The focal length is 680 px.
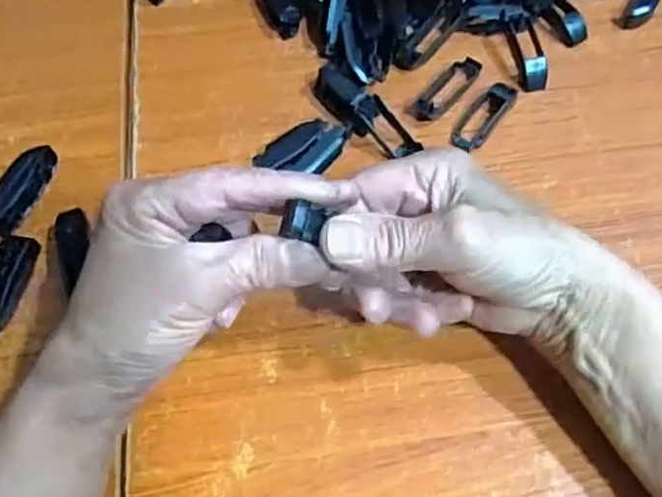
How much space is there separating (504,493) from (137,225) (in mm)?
203

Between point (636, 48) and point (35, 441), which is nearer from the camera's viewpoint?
point (35, 441)

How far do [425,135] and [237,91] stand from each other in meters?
0.12

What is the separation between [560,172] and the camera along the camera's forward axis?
1.296 feet

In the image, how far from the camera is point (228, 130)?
422 mm

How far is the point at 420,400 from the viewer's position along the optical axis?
0.33m

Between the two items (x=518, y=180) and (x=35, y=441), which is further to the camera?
(x=518, y=180)

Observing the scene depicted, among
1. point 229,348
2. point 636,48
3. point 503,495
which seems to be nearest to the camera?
point 503,495

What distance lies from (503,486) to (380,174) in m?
0.15

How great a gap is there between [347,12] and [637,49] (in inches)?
7.48

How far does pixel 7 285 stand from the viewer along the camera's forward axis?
36.4 centimetres

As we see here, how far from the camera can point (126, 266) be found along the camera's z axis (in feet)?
0.91

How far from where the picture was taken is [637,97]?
41.8 cm

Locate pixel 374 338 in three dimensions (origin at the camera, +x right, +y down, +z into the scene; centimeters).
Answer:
(2.2, 4.6, 34.8)

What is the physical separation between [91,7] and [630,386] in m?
0.41

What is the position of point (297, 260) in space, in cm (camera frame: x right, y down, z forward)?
(-1.4, 0.5, 28.1)

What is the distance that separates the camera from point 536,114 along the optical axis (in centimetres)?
41.4

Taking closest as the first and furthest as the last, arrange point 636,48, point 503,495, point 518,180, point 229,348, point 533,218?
point 533,218 < point 503,495 < point 229,348 < point 518,180 < point 636,48

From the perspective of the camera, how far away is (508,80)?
42.6cm

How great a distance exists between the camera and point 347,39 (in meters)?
0.42

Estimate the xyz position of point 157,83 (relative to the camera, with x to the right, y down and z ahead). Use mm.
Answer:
(-111, -106, 440)

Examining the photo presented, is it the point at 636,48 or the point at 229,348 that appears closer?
the point at 229,348

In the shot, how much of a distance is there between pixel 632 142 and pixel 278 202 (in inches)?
9.43
